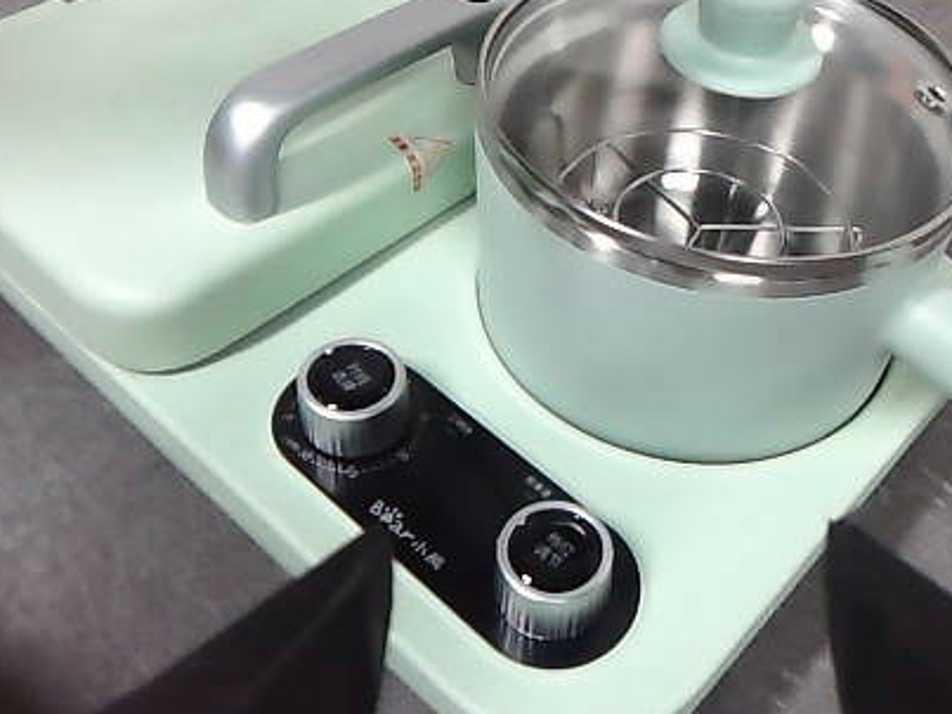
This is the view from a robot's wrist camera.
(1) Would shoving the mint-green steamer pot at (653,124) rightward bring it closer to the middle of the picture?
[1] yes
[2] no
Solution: [2]
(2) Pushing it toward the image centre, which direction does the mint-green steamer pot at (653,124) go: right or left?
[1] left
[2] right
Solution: [1]
